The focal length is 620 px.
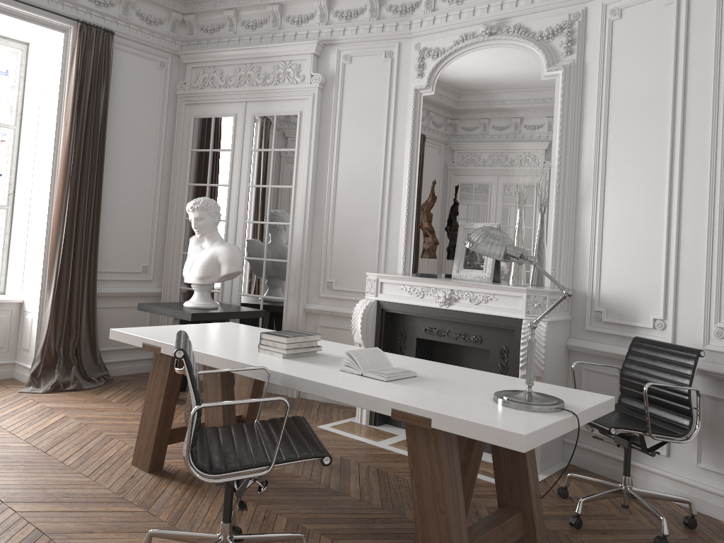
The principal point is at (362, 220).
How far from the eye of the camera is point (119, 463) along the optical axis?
3578 mm

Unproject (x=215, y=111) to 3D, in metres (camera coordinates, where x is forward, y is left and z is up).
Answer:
(5.99, 1.40, 1.05)

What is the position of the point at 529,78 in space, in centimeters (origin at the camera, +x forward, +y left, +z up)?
(453, -122, 103)

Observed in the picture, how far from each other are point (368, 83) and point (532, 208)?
1882 millimetres

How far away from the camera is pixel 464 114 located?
15.9 feet

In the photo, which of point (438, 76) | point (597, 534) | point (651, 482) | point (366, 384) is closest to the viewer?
point (366, 384)

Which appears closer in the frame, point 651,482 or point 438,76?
point 651,482

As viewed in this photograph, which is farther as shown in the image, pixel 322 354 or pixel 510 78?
pixel 510 78

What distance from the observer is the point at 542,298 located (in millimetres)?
3954

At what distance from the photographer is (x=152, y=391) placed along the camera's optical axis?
3.50m

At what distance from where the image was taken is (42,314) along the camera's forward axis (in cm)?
528

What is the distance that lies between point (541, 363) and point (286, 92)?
327 centimetres

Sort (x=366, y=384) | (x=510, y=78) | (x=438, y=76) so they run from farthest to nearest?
(x=438, y=76) → (x=510, y=78) → (x=366, y=384)

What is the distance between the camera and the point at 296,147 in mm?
5591

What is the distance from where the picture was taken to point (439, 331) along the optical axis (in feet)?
14.9

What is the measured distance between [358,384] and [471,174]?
2539 millimetres

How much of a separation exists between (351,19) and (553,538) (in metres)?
4.27

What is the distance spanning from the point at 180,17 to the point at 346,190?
2.51 m

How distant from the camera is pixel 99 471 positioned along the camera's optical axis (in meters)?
3.44

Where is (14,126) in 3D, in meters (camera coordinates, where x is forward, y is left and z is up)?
(5.71, 3.18, 0.86)

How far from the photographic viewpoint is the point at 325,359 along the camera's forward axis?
124 inches

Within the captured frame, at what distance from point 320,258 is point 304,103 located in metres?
1.39
